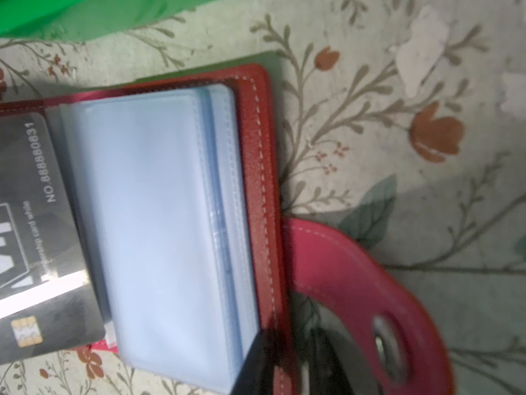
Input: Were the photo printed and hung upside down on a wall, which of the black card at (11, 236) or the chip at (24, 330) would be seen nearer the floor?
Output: the black card
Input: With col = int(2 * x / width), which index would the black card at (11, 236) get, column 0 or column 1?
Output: column 0
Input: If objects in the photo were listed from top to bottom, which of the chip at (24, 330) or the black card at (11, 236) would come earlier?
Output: the black card
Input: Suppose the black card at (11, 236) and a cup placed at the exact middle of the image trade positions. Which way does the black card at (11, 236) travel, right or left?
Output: right
